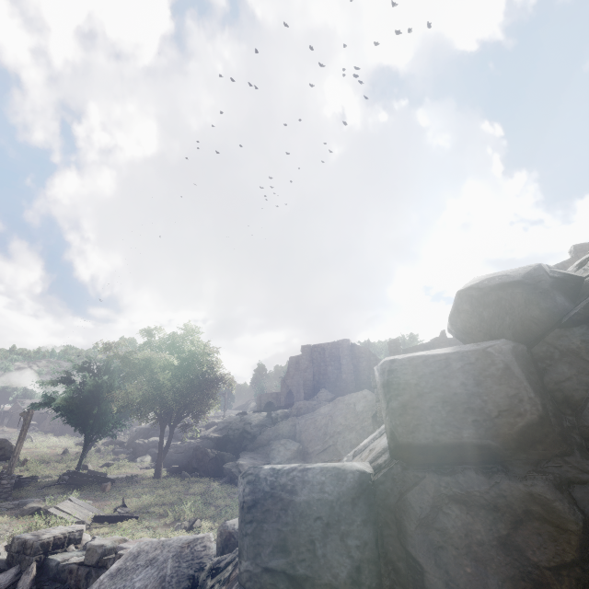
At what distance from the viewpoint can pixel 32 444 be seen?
46312 mm

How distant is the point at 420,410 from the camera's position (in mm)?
1283

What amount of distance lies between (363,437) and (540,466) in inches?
997

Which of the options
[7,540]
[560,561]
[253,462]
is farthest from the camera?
[253,462]

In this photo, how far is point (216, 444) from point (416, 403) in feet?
120

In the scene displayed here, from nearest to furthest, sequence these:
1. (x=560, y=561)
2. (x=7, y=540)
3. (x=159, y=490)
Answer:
(x=560, y=561) < (x=7, y=540) < (x=159, y=490)

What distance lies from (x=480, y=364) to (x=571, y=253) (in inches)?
1575

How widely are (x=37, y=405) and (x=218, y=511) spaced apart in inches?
1237

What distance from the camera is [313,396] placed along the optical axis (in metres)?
32.9

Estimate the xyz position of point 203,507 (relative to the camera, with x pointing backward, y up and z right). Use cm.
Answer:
(-1483, -1073, -456)

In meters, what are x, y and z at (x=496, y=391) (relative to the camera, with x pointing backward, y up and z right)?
(-1.19, -0.39, 0.82)

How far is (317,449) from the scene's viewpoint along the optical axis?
2517 cm

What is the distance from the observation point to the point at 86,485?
786 inches

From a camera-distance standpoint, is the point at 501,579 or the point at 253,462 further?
the point at 253,462

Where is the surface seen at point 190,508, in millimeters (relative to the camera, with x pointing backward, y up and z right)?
(-14781, -10740, -5197)

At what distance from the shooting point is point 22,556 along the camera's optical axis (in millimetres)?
8273

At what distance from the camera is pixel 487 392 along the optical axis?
120cm

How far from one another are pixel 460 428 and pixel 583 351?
0.56 m

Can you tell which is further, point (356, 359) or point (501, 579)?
point (356, 359)

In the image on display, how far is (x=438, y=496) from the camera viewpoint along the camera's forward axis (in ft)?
3.85

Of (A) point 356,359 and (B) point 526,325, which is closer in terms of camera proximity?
(B) point 526,325

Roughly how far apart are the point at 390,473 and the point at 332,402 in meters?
28.8

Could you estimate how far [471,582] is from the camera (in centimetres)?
105
